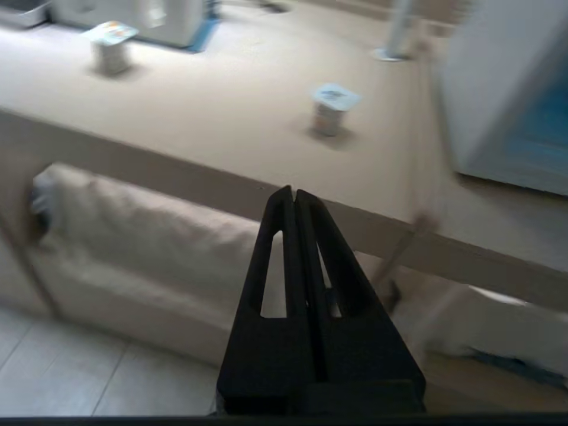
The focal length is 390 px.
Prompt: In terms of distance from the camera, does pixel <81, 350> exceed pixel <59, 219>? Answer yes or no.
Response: yes

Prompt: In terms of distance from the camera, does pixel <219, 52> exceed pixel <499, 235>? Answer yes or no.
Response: yes

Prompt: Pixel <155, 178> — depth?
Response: Looks like 59.6 cm.

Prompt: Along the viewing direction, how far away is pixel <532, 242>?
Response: Somewhere near 57.1 cm.

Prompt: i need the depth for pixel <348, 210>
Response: It's about 55.8 cm away.

